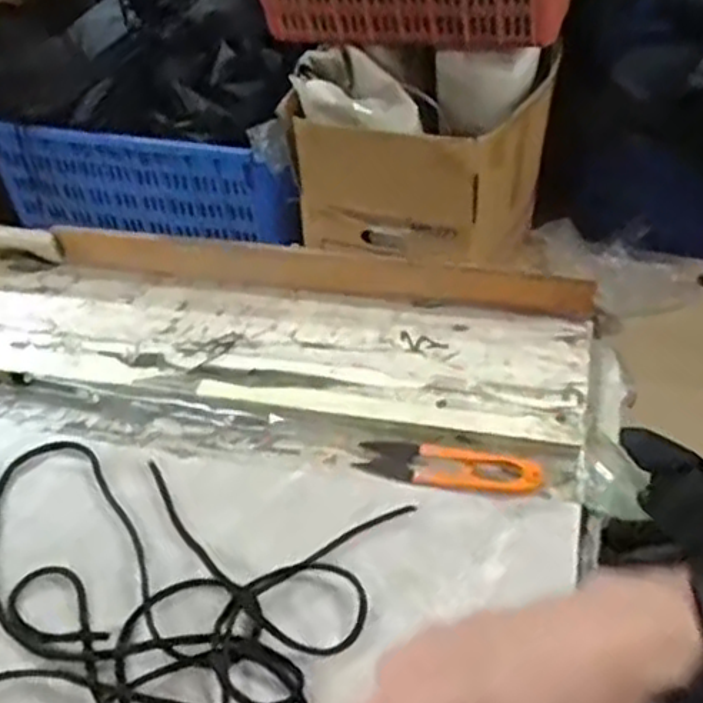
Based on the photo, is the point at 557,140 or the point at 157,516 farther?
the point at 557,140

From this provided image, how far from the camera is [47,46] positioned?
5.394 feet

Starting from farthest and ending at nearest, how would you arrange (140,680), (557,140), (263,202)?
(557,140) → (263,202) → (140,680)

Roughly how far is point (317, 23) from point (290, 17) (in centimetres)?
4.8

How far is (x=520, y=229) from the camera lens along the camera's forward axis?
165.3 cm

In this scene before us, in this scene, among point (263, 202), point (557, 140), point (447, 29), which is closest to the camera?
point (447, 29)

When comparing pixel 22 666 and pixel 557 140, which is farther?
pixel 557 140

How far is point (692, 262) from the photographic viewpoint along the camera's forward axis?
171.5cm

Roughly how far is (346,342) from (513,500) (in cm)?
15.3

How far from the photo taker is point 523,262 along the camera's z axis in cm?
166.5

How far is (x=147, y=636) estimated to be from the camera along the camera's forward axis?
43.1 centimetres

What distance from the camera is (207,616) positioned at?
44.3cm

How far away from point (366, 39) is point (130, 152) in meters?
0.46

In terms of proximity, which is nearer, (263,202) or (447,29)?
(447,29)

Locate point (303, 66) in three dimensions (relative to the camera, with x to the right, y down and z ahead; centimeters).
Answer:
(-8.1, -47.8, 148.7)

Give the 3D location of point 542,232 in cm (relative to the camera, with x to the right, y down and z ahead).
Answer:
(37.8, -23.6, 175.3)

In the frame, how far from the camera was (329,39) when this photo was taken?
1.46 metres

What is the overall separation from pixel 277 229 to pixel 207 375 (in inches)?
40.26

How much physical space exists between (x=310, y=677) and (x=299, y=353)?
0.683 ft

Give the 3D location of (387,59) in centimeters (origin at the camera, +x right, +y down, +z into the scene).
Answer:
(5.9, -47.7, 143.9)

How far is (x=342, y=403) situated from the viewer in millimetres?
533

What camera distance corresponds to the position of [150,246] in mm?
629

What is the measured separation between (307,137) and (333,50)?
0.621 feet
